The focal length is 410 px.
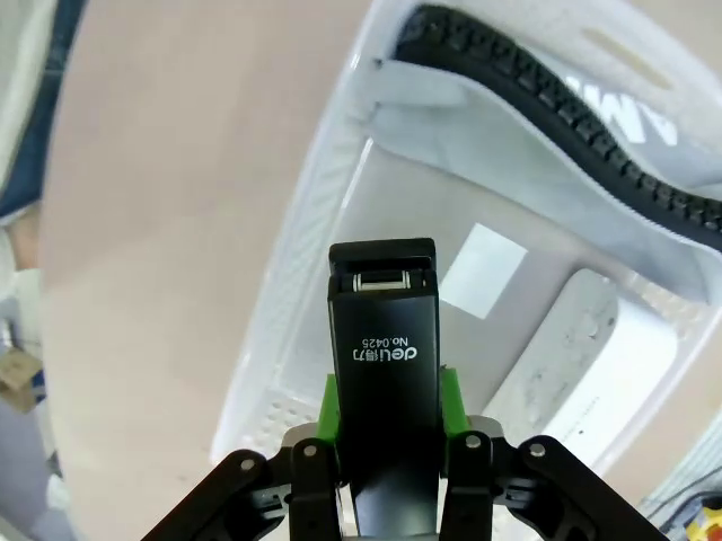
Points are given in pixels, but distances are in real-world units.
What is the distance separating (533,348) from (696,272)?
0.12 m

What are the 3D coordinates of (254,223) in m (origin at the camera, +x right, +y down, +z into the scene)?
(-0.073, -0.043, 0.249)

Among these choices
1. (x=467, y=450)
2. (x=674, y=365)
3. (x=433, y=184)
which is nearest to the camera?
(x=467, y=450)

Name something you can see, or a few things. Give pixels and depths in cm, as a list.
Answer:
- basket (322, 182): 23.7 cm
- stapler (384, 361): 11.0 cm

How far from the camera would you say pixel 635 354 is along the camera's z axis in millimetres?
174

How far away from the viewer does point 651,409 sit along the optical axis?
0.924ft

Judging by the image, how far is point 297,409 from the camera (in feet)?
0.98

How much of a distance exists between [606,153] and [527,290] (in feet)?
0.44

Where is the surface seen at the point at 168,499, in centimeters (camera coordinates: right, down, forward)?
(-21.7, 22.6, 36.3)

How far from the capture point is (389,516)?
4.78 inches

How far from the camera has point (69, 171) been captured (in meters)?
0.24

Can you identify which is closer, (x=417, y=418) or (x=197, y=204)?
(x=417, y=418)

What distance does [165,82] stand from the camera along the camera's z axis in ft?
0.71

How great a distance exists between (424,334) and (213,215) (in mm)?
192

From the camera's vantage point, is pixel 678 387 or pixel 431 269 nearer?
pixel 431 269

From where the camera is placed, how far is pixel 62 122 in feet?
0.74

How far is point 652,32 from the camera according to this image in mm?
180

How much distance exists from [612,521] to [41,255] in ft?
1.30
